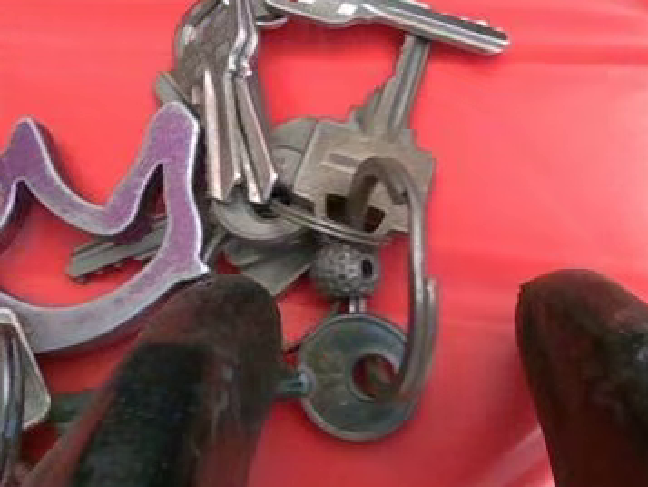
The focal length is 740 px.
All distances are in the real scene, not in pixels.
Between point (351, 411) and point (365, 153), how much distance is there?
43 millimetres

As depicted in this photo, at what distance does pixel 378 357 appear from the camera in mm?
109

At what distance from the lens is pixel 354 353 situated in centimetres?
10.9

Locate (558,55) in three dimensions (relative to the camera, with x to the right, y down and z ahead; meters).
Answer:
(0.044, -0.035, 0.135)

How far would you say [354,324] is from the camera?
111 millimetres

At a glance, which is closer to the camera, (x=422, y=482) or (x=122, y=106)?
(x=422, y=482)

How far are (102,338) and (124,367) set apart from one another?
0.155ft

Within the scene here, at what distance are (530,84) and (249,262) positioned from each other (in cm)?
6.2

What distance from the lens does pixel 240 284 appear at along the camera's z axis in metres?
0.10

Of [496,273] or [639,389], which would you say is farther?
[496,273]

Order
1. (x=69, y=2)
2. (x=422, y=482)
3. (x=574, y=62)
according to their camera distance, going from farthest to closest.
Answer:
(x=69, y=2) > (x=574, y=62) > (x=422, y=482)

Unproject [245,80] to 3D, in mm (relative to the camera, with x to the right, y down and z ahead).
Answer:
(-13, -28, 127)

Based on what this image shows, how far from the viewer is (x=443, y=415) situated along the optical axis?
0.349 feet

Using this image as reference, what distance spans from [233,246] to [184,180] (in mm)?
14

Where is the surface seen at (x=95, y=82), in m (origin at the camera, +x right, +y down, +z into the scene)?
(-0.045, -0.032, 0.148)

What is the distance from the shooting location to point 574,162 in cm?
12.5

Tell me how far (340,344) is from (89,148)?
0.07 meters

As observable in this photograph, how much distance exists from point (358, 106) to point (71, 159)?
5.5cm

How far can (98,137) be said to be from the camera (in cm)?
14.1

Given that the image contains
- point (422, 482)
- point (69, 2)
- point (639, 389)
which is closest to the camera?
point (639, 389)

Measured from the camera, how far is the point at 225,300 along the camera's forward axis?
8.8 centimetres

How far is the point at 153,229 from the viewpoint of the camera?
12.5cm

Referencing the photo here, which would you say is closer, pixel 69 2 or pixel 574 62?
pixel 574 62
